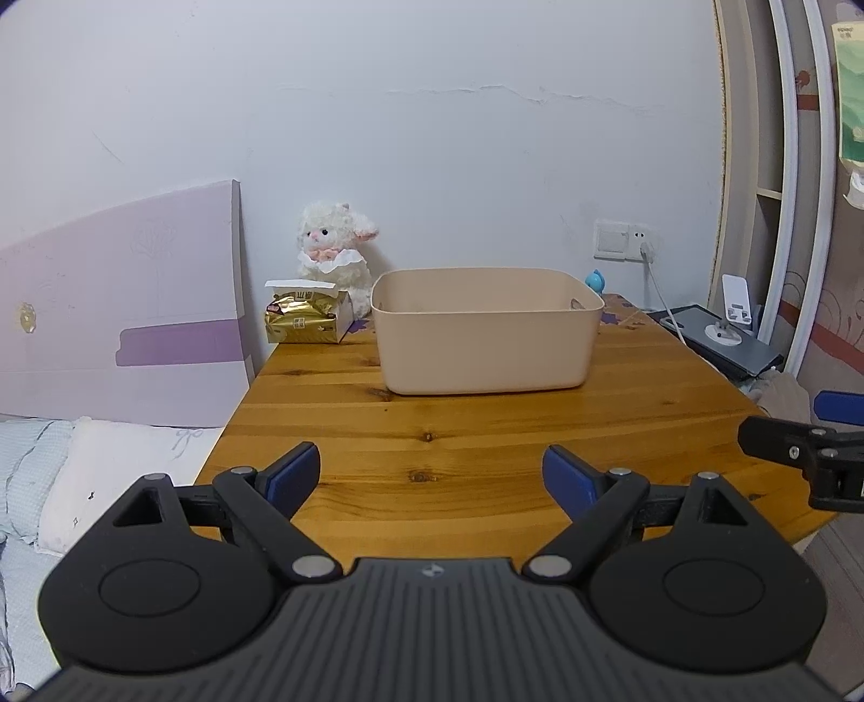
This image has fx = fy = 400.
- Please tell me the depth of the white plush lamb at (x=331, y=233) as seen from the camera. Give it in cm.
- I'd say 72 cm.
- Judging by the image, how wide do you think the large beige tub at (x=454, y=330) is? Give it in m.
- My estimate is 0.27 m.
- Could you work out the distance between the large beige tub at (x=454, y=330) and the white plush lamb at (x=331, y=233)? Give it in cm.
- Straight line: 39 cm.
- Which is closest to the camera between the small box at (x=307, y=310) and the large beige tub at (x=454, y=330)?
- The large beige tub.
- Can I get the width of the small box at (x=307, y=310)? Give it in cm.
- Something like 10 cm.
